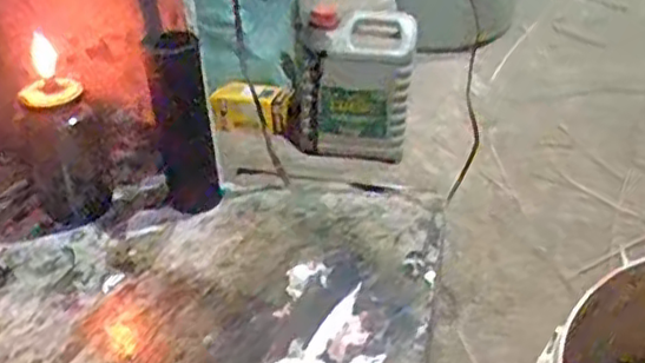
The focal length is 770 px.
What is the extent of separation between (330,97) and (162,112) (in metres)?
0.464

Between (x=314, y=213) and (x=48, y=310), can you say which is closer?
(x=48, y=310)

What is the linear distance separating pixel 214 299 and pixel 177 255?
0.076 metres

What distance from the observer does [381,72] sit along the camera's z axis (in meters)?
1.138

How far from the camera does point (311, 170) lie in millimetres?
1232

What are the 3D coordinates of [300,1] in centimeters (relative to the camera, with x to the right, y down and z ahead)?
(-3.5, -28.4, 122.4)

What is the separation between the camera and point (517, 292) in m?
1.239

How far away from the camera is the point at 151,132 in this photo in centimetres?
78.8

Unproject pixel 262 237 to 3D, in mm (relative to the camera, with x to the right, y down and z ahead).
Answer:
(-61, 57, 789)

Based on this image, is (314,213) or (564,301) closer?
(314,213)

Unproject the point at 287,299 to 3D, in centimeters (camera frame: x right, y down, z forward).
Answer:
(-3.0, 10.2, 66.5)

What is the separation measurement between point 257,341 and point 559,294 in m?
0.770

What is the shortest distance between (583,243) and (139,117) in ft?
2.667

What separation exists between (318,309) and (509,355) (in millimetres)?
622

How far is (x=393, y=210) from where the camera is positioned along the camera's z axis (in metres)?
0.753

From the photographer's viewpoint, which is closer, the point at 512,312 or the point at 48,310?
the point at 48,310

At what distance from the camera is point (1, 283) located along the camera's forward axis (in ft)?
2.322

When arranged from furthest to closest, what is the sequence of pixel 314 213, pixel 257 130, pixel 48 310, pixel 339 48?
pixel 257 130, pixel 339 48, pixel 314 213, pixel 48 310

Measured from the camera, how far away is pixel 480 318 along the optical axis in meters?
1.207

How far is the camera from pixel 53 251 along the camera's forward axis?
73.3cm

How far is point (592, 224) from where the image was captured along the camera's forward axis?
4.293 ft

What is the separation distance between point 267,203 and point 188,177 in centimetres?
8.6

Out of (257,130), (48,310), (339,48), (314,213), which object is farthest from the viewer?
(257,130)
